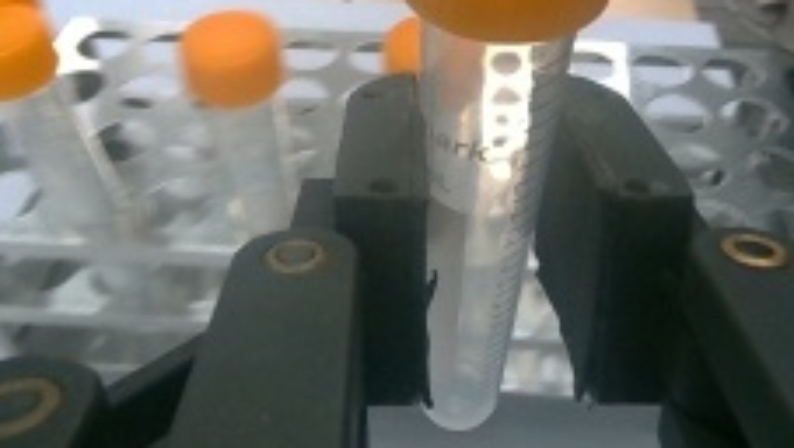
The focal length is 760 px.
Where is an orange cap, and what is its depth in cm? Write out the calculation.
Location: (232, 40)
Opposite edges: (180, 59), (281, 59)
Apparent span = 281 - 180 = 101 px
Actual span ≈ 2.1 cm
Distance from the camera = focal length * actual span / apparent span = 760 * 2.1 / 101 = 15.8 cm
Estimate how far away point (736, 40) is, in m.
1.666
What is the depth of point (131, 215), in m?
0.198
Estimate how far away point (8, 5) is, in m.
0.179
